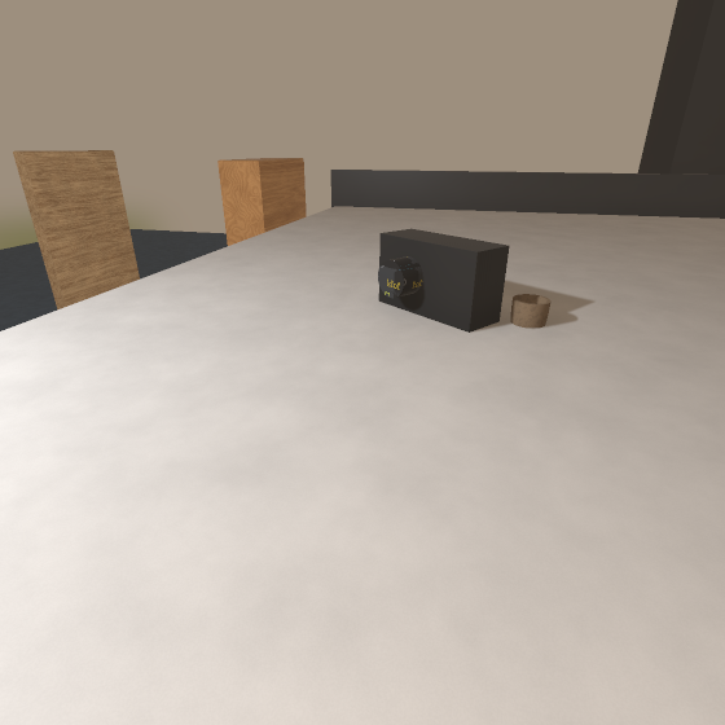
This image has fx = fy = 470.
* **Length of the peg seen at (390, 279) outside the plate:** 2.9 cm
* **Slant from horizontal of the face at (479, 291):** 90°
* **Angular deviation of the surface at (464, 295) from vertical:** 0°
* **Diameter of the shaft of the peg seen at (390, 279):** 4.0 cm
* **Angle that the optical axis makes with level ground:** 25°
